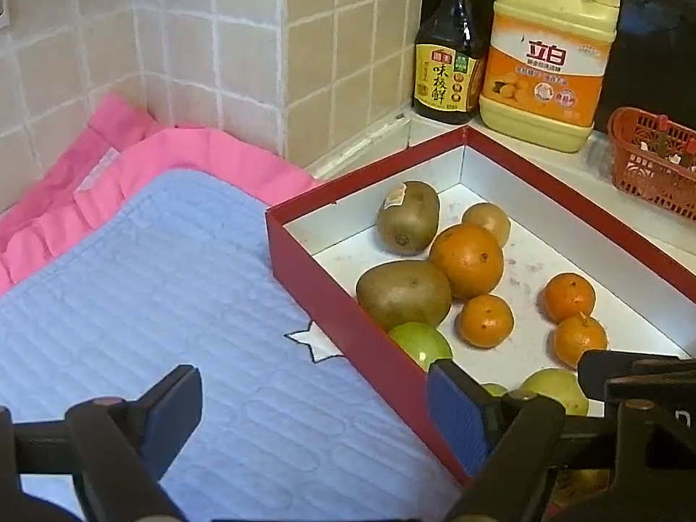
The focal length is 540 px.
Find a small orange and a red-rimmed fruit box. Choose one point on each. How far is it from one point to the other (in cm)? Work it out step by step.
Small orange: at (487, 319), depth ≈ 35.7 cm
Red-rimmed fruit box: at (652, 306), depth ≈ 36.5 cm
Offset in the image plane ≈ 14.9 cm
Depth offset = 36.5 - 35.7 = 0.8 cm
Straight-line distance = sqrt(offset in the image plane^2 + depth offset^2) = sqrt(14.9^2 + 0.8^2) = 14.9 cm
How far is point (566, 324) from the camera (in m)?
0.351
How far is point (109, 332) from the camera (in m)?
0.379
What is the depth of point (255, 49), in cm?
43.0
